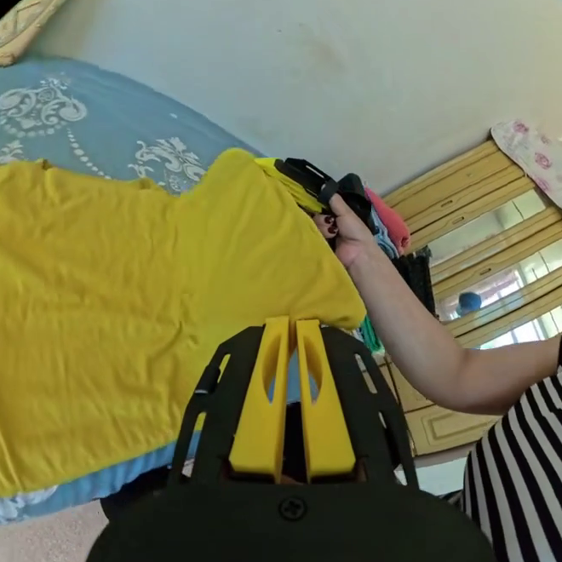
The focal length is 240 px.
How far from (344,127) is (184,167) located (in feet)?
3.405

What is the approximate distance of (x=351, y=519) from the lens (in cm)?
3.4

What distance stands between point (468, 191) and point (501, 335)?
3.888 feet

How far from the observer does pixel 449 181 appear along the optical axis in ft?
5.317

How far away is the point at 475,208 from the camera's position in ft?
4.872

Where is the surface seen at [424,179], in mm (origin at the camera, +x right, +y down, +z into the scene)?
(1176, -910, 1738)

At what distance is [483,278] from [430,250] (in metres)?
0.490

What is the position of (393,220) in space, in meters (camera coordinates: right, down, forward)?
(0.710, -0.413, 1.426)

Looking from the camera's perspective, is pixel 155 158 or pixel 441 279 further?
pixel 441 279

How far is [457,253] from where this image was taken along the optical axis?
1625mm

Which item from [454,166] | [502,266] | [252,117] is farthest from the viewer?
[454,166]

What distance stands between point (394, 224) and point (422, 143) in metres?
0.756

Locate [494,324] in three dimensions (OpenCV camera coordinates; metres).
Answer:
(1.688, 0.259, 1.408)

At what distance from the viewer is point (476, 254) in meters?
1.529

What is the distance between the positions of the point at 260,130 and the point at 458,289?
70.41 inches

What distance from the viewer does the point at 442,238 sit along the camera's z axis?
1.687 m

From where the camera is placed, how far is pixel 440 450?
129.4 centimetres

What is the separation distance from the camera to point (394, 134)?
53.69 inches

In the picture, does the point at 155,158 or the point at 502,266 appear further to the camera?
the point at 502,266

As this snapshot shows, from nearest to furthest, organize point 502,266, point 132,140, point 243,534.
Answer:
point 243,534 < point 132,140 < point 502,266

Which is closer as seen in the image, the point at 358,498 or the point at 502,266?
the point at 358,498

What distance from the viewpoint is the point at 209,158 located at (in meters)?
0.802

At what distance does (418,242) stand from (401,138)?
0.791 m
